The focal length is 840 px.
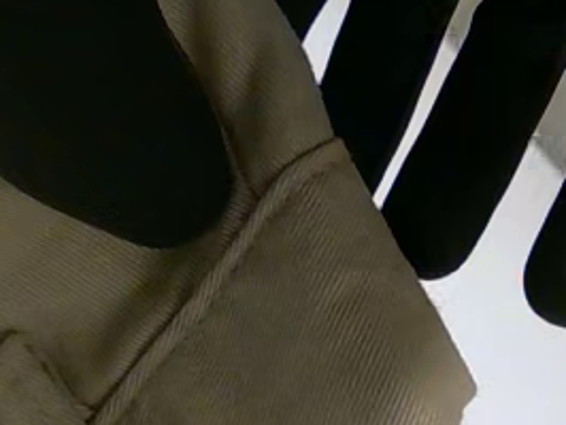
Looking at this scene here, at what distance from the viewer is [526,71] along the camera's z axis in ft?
0.44

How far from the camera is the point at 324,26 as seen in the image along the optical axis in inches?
22.19

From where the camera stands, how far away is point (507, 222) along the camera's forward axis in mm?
541

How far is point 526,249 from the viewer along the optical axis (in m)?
0.53

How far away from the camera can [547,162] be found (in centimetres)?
68.5

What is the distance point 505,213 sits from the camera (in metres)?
0.55

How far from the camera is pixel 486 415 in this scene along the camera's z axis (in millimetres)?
367

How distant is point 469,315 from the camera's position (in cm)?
41.9

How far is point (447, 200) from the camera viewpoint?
137 millimetres
